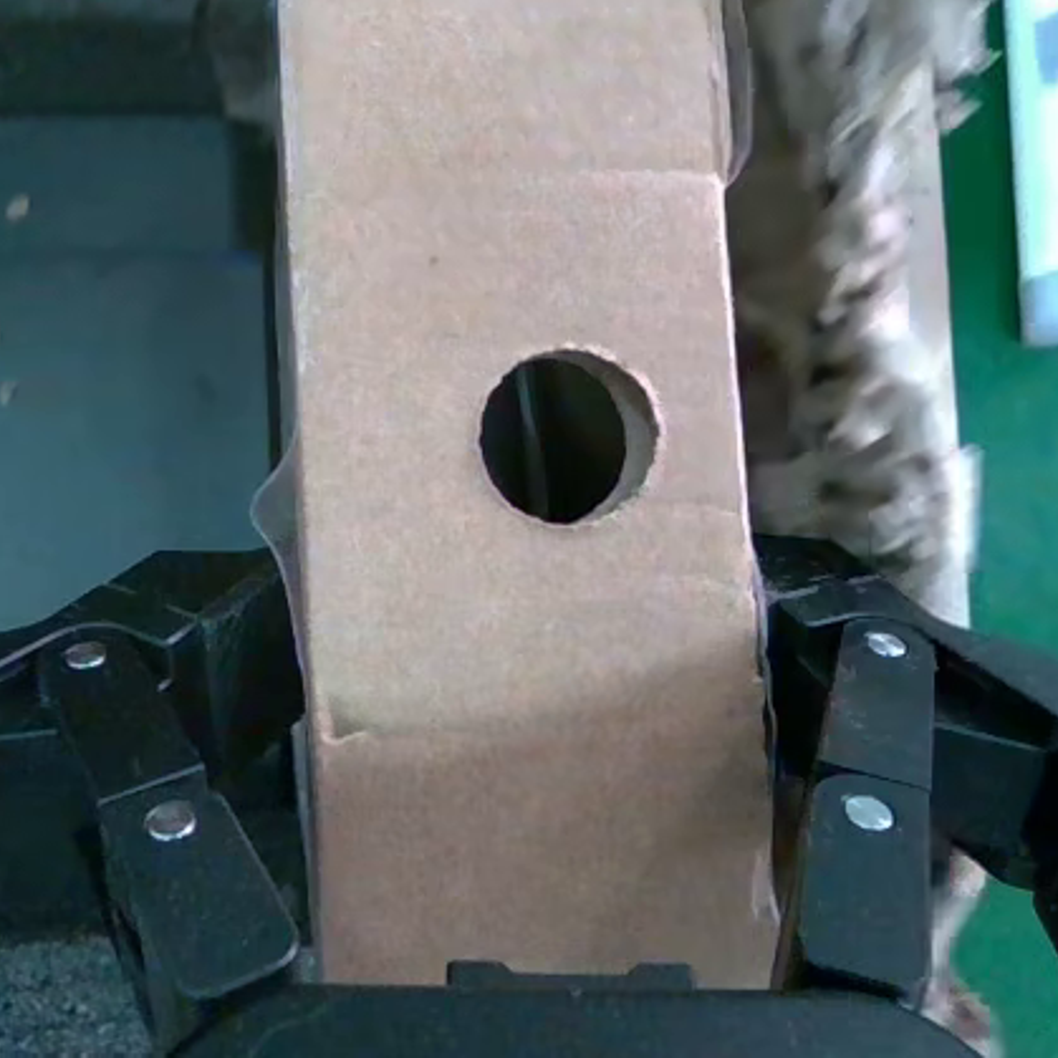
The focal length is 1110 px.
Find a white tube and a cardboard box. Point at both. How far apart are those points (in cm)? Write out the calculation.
White tube: pixel (1044, 213), depth: about 102.3 cm
Cardboard box: pixel (529, 652), depth: about 11.9 cm
Difference in the image plane: about 60.2 cm
Depth difference = 102.3 - 11.9 = 90.4 cm
Straight-line distance = sqrt(difference in the image plane^2 + depth difference^2) = sqrt(60.2^2 + 90.4^2) = 108.6 cm
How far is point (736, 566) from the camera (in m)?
0.122
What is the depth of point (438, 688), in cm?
11.7
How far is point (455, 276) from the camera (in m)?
0.119
